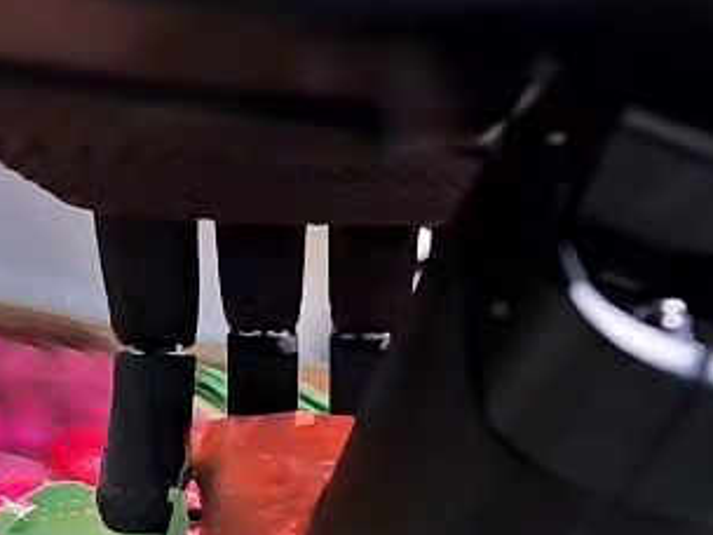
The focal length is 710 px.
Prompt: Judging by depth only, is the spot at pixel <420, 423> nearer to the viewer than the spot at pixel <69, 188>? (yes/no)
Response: yes

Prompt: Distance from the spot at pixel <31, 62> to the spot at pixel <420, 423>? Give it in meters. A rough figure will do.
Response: I get 0.04 m.

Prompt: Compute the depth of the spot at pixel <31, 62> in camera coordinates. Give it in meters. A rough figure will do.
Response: Around 0.06 m.

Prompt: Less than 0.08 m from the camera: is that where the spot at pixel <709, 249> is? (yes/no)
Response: yes

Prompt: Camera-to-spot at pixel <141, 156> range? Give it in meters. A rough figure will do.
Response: Estimated at 0.07 m.

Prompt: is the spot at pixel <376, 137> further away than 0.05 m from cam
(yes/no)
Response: yes

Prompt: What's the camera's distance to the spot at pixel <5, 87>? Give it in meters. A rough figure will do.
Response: Around 0.06 m.

